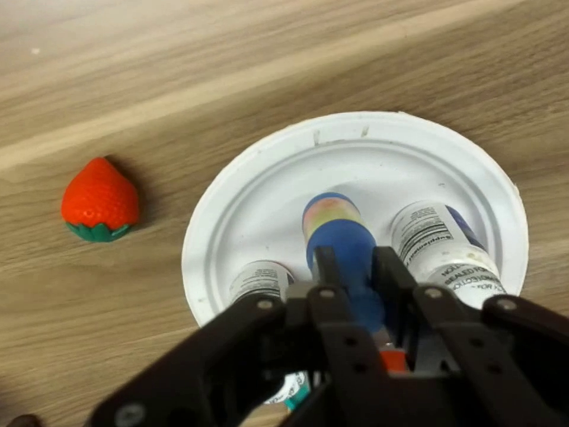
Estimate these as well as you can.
left or right: which way does the white plate @ <386, 158> go to reach the strawberry @ <99, 200>?
a) left
b) right
=> a) left
Is the strawberry @ <99, 200> too wide for the fingers, given they open to 2 centimetres?
a) No
b) Yes
=> b) Yes
